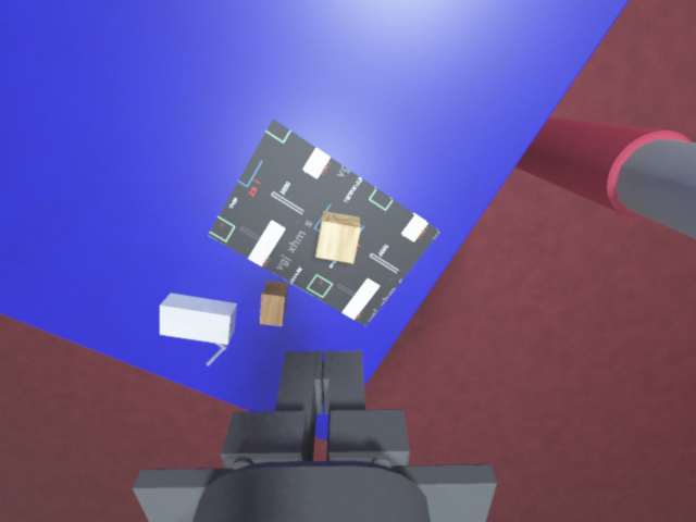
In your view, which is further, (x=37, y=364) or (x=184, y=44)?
(x=37, y=364)

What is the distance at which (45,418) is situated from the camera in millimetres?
1687

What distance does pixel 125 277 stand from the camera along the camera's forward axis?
1.548 ft

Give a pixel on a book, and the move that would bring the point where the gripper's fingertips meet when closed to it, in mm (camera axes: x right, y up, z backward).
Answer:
(290, 221), offset (-53, 84, -283)

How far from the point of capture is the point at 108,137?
411 mm

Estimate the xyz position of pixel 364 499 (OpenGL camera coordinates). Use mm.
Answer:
(4, -51, -85)

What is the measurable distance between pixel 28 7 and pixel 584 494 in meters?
2.457

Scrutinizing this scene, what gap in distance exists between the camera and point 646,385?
163.7cm

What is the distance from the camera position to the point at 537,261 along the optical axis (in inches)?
55.96

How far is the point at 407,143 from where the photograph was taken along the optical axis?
0.414 meters

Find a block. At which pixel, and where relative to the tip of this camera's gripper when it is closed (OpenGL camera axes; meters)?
[274, 302], offset (-0.073, -0.006, -0.292)

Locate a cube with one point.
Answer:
[338, 237]

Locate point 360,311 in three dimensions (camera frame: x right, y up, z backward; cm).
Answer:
(1.5, -6.1, -48.0)

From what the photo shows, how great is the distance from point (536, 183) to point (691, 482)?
5.564 feet

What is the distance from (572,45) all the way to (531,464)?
6.292ft

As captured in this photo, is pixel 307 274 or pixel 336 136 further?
pixel 307 274

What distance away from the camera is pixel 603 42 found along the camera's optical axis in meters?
1.157

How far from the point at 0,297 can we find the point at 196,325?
24.6 centimetres

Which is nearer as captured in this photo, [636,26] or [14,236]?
[14,236]

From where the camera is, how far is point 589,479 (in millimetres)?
1843

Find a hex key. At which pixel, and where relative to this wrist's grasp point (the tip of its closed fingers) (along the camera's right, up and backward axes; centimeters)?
(218, 353), offset (-15.7, -7.8, -35.6)
